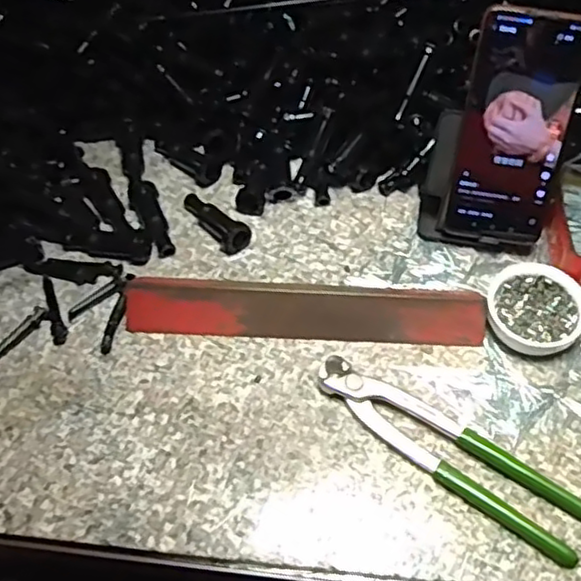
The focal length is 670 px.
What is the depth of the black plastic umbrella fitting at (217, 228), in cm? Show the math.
Edge pixels: (183, 203), (250, 243)
Physical size ≈ 6.3 cm
Size in the image = √((250 − 183)² + (243 − 203)²) = 78 px
Distance = focal length × physical size ÷ size in the image = 670 × 6.3 ÷ 78 = 54.1 cm
